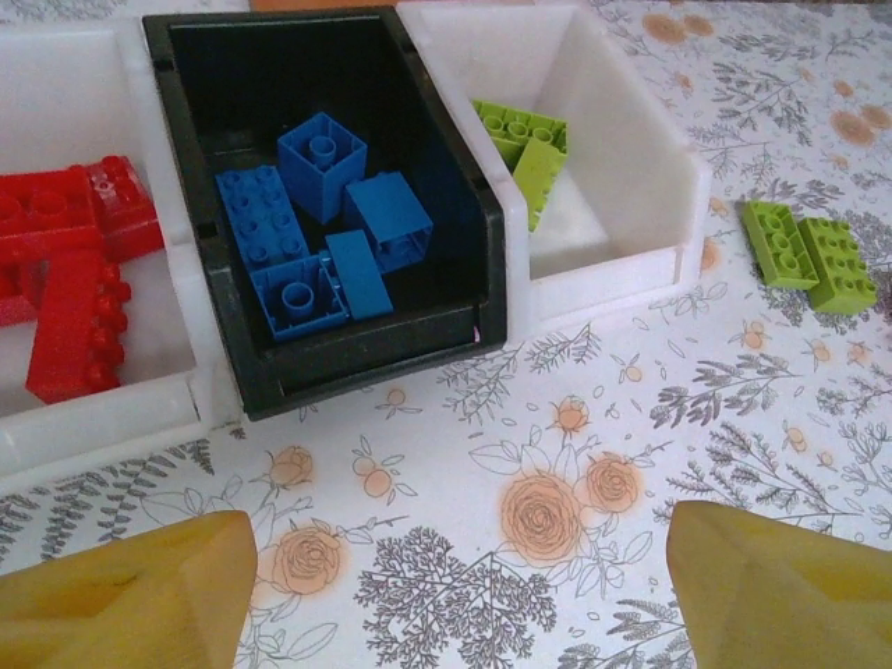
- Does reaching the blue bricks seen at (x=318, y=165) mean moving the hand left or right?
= left
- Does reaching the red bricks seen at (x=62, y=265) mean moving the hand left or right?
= left
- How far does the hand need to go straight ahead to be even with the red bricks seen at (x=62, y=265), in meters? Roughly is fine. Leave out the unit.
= 0.15
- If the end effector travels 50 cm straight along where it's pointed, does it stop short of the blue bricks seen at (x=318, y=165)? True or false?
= False.
